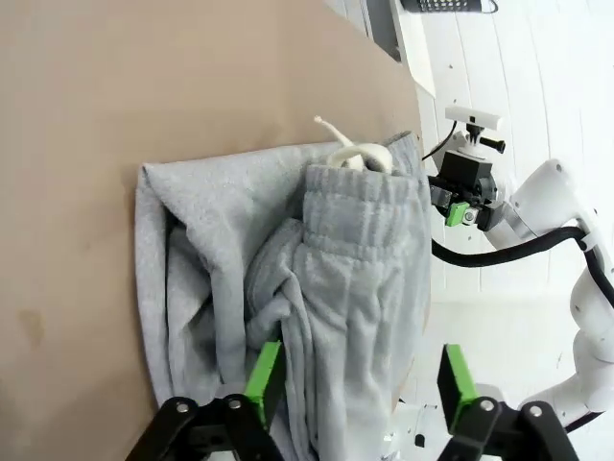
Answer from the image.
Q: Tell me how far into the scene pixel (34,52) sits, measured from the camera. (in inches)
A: Somewhere near 3.0 inches.
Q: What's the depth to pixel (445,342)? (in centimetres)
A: About 188.7 centimetres.
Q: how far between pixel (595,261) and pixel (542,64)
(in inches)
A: Somewhere around 54.8 inches.
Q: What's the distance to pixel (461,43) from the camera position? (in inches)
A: Roughly 53.6 inches.
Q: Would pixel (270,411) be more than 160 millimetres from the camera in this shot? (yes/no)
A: No
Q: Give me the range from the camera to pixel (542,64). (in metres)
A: Somewhere near 1.235 metres.
